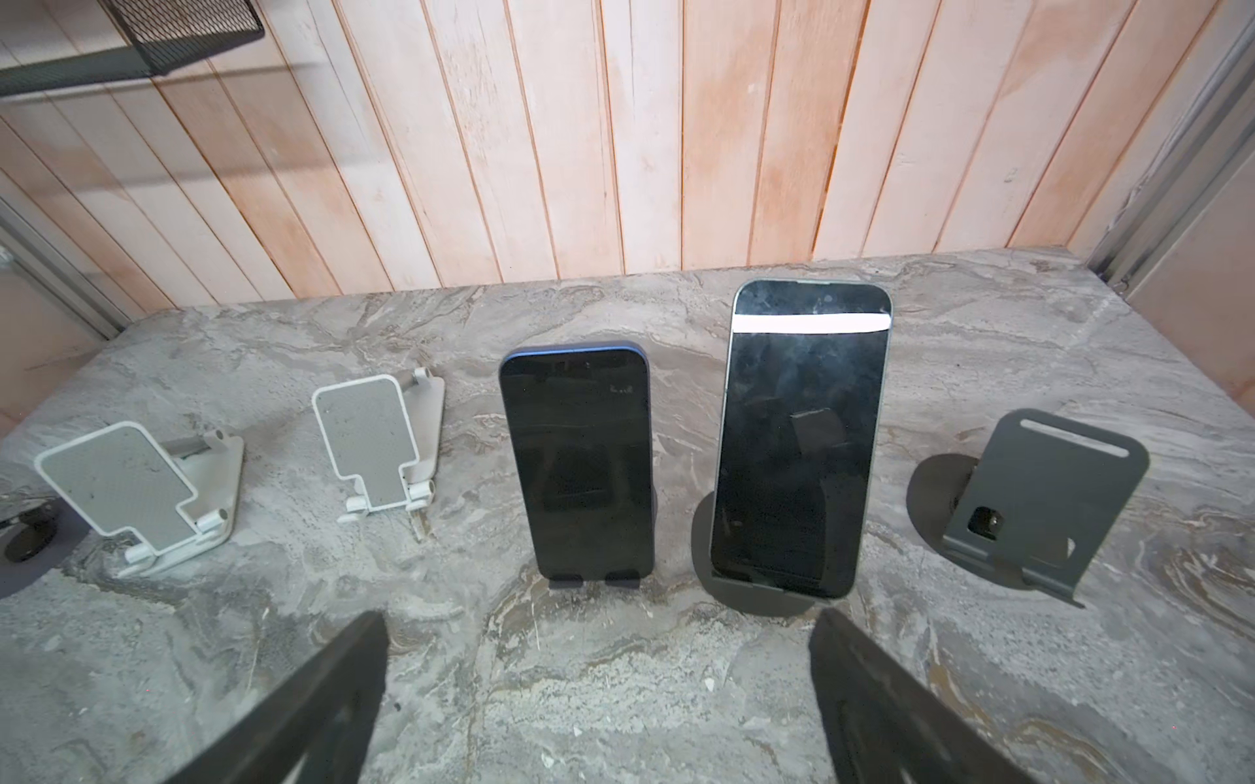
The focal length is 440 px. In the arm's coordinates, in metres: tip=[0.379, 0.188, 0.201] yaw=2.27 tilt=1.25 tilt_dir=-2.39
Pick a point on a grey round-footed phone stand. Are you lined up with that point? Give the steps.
Grey round-footed phone stand: at (752, 600)
Going straight down, the gripper lands at: (649, 759)
Error right in the picture ≈ 0.070 m
Error up in the picture ≈ 0.069 m
Picture right, in the arm's axes = (cos(yaw), sin(yaw)) = (cos(2.27), sin(2.27)) = (-0.644, 0.765)
Picture up, in the arm's axes = (-sin(yaw), cos(yaw)) = (-0.765, -0.644)
Move = error right × picture right + error up × picture up = 0.070 × (-0.644, 0.765) + 0.069 × (-0.765, -0.644) = (-0.098, 0.009) m
New position = tip + move = (0.379, 0.188) + (-0.098, 0.009) = (0.281, 0.197) m
Distance to move = √((-0.098)² + 0.009²) = 0.098 m
Lined up (within 0.02 m)? 0.098 ≥ 0.02, so no
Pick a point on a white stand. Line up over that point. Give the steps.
White stand: at (146, 488)
Going straight down, the gripper lands at: (649, 759)
Error right in the picture ≈ -0.345 m
Error up in the picture ≈ 0.146 m
Picture right, in the arm's axes = (cos(yaw), sin(yaw)) = (cos(2.27), sin(2.27)) = (-0.644, 0.765)
Picture up, in the arm's axes = (-sin(yaw), cos(yaw)) = (-0.765, -0.644)
Move = error right × picture right + error up × picture up = -0.345 × (-0.644, 0.765) + 0.146 × (-0.765, -0.644) = (0.110, -0.358) m
New position = tip + move = (0.379, 0.188) + (0.110, -0.358) = (0.489, -0.170) m
Distance to move = √(0.110² + (-0.358)²) = 0.375 m
Lined up before moving (within 0.02 m)? 0.375 ≥ 0.02, so no
